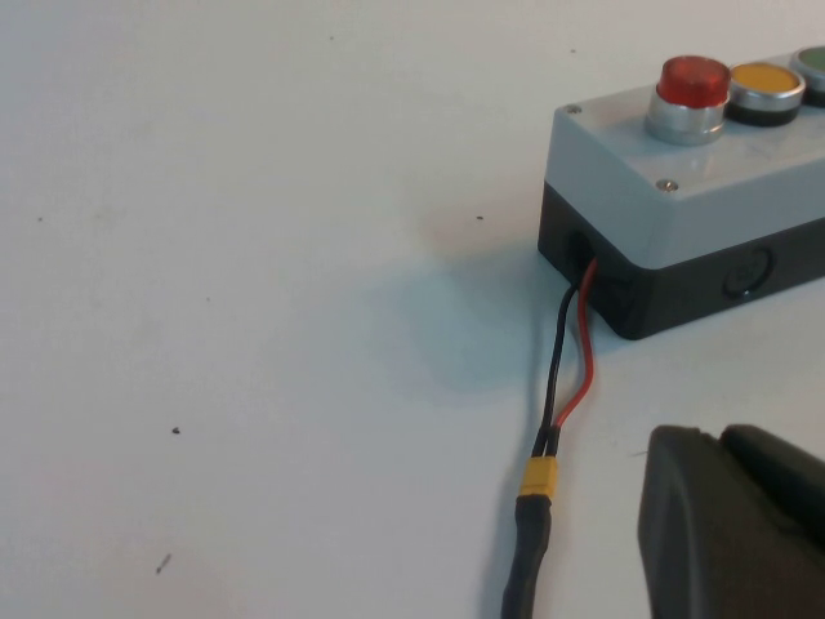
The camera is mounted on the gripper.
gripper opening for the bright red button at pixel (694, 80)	2 cm
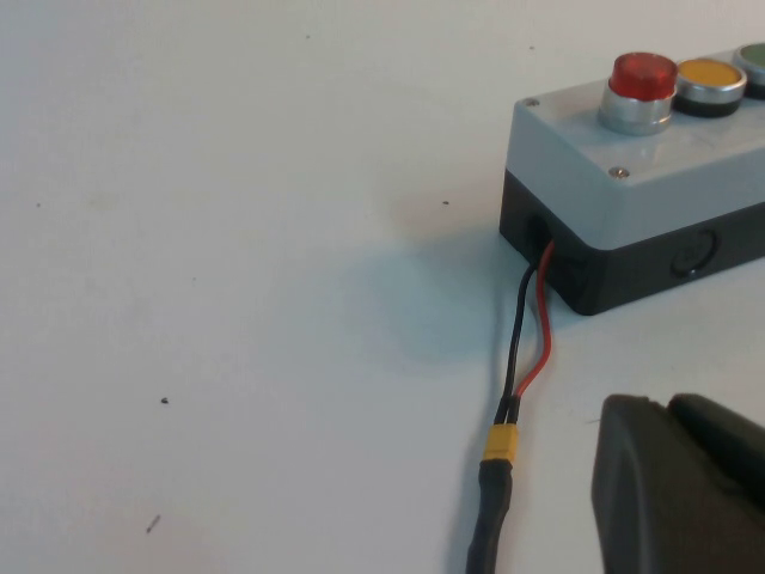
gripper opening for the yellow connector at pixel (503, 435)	1 cm
